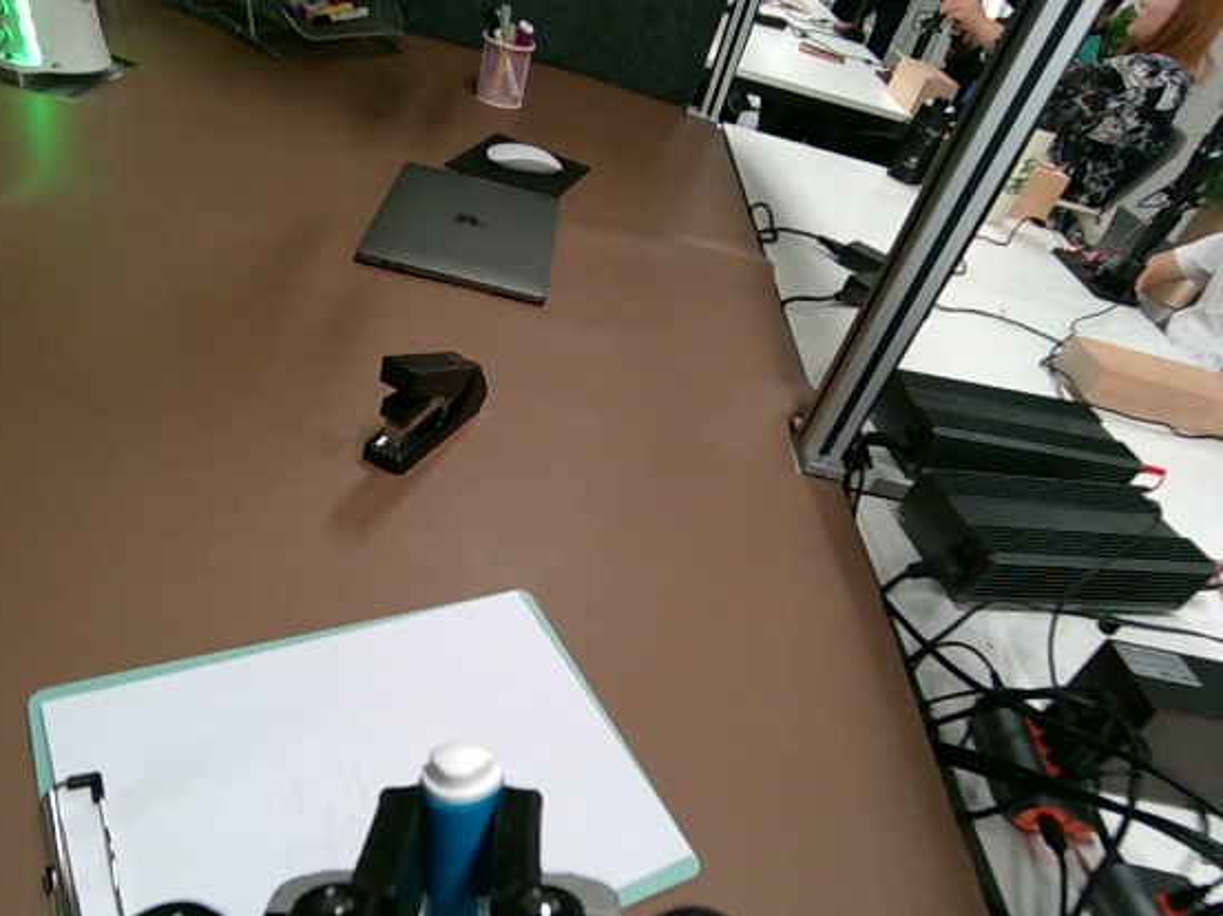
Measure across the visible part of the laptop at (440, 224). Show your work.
True span ≈ 21.2 cm
Edge pixels: (378, 209), (552, 251)
Apparent span = √((552 - 378)² + (251 - 209)²) = 179 px
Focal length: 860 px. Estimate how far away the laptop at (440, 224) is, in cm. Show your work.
Distance = focal length × true span / apparent span = 860 × 21.2 / 179 = 101.9 cm
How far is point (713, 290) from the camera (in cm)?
107.7
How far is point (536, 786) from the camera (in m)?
0.485
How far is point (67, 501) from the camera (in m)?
0.570
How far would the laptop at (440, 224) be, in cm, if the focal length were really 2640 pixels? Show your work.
Distance = focal length × true span / apparent span = 2640 × 21.2 / 179 = 312.7 cm
